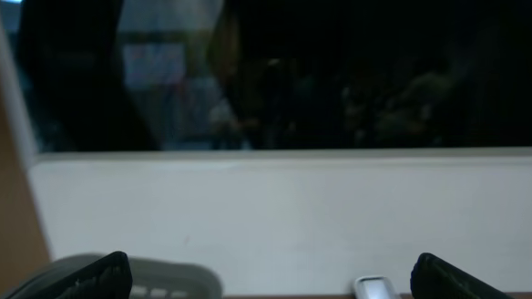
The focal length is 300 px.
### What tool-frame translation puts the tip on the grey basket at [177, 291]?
5.5 inches to the left, then 11.7 inches down, then 9.7 inches forward

